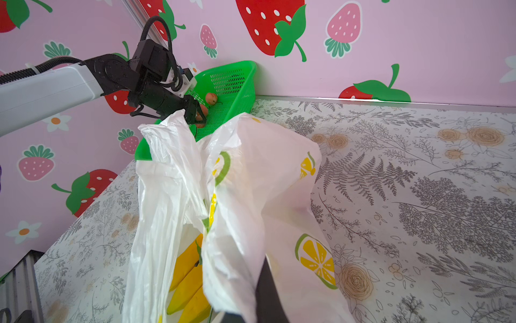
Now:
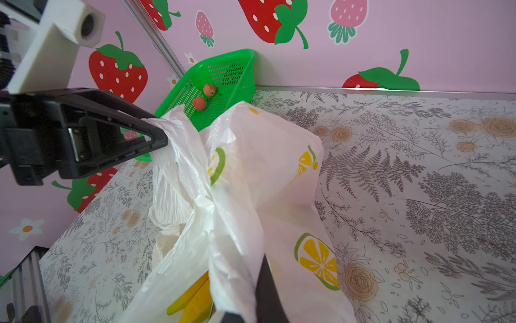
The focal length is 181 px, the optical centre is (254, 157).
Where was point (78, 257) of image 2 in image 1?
[75, 261]
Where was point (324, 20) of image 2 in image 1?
[321, 36]
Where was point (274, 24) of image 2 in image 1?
[275, 38]
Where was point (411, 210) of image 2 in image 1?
[403, 213]
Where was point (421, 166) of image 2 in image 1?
[413, 172]
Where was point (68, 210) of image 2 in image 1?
[66, 214]
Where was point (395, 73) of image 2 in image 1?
[387, 85]
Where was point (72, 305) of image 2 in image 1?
[68, 309]
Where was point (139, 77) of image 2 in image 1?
hidden
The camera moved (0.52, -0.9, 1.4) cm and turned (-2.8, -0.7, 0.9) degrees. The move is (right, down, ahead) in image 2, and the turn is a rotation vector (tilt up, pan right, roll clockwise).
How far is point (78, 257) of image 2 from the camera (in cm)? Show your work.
In image 1: (75, 261)
Lens distortion: small, but non-square pixels can throw off triangulation
Estimated depth ≈ 45.5 cm
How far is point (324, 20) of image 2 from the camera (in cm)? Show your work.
In image 1: (321, 36)
Lens distortion: small, but non-square pixels can throw off triangulation
Estimated depth ≈ 37.0 cm
